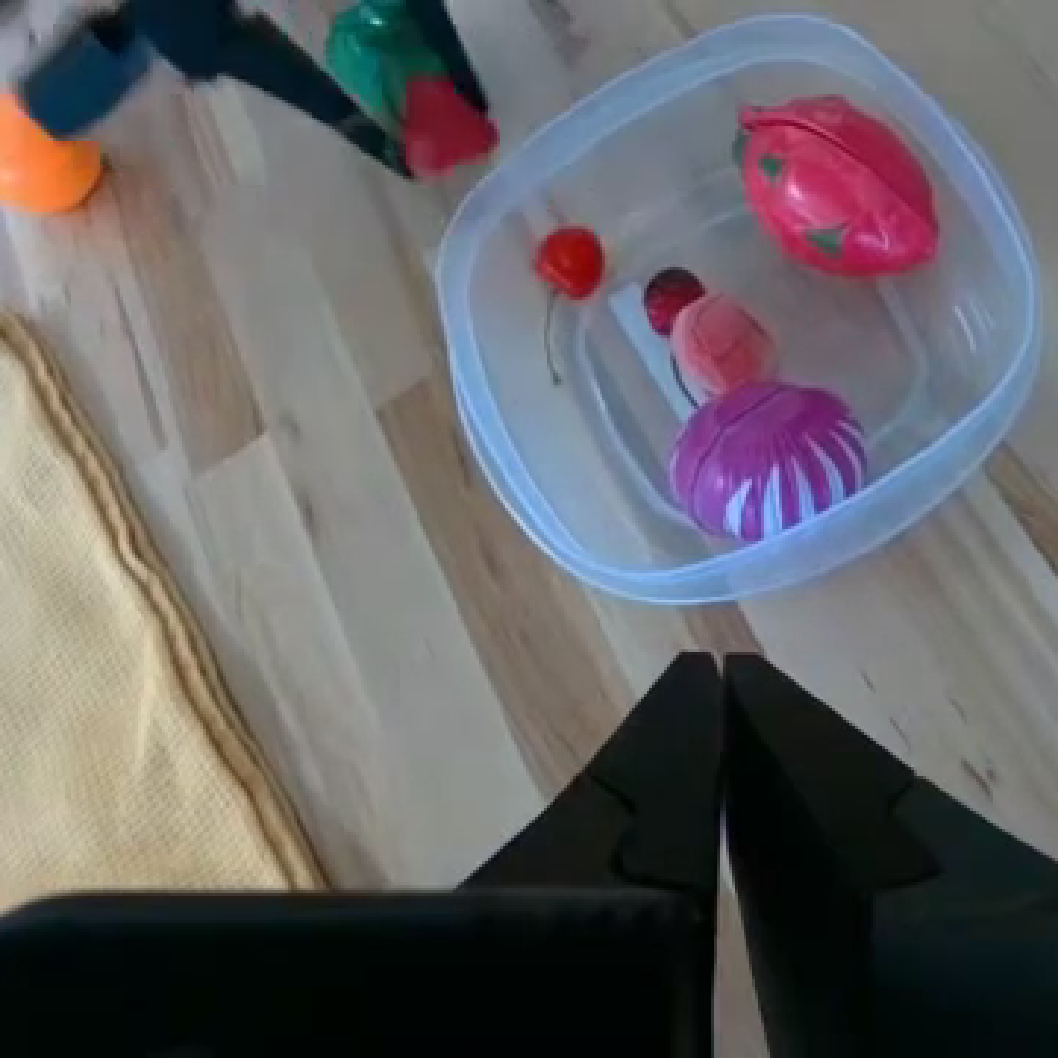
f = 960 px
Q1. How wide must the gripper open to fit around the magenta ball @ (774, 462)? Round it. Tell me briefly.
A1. Something like 2 in.

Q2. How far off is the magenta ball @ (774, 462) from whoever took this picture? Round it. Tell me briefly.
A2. The magenta ball @ (774, 462) sits about 10 in away.

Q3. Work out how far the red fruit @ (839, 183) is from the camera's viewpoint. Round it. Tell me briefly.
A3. About 11 in.

